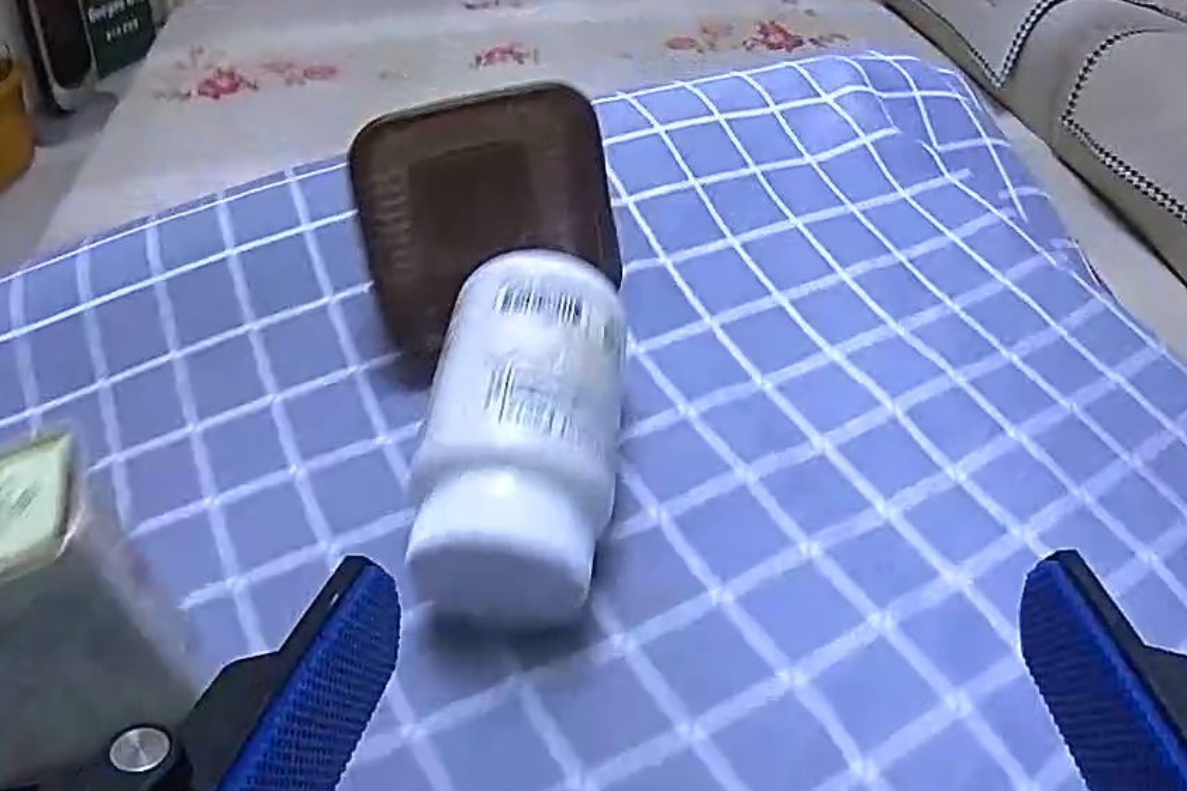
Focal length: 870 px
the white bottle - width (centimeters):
4
